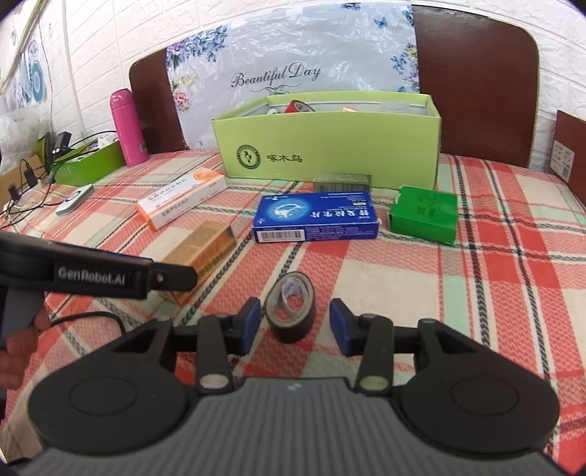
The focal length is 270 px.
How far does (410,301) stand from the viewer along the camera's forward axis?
173 millimetres

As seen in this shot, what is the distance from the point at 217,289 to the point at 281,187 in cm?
16.4

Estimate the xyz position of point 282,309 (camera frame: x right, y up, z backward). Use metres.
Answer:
(-0.006, -0.037, -0.136)

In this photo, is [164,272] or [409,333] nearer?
[409,333]

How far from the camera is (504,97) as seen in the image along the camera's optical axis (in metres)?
0.28

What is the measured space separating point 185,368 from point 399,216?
202 millimetres

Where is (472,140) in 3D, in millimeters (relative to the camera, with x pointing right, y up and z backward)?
(284, 153, -343)

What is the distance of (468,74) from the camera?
0.29m

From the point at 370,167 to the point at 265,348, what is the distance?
0.22 metres

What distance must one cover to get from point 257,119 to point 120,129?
44.5 centimetres

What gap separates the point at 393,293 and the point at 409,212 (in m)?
0.08

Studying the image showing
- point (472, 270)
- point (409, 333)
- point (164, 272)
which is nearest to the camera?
point (409, 333)

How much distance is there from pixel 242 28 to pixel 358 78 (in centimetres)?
22.3

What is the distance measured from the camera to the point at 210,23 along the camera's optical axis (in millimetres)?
394

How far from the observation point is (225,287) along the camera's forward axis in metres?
0.20

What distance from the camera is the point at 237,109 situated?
1.206ft

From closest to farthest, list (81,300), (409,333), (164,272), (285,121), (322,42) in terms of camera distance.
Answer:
(409,333) < (164,272) < (81,300) < (285,121) < (322,42)

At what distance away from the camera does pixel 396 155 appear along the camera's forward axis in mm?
261

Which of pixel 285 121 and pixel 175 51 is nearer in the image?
pixel 285 121

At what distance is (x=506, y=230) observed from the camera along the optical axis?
210 mm

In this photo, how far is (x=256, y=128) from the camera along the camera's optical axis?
0.31m

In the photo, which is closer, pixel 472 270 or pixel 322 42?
pixel 472 270

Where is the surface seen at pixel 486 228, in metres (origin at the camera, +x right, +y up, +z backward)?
(0.189, 0.008, -0.217)
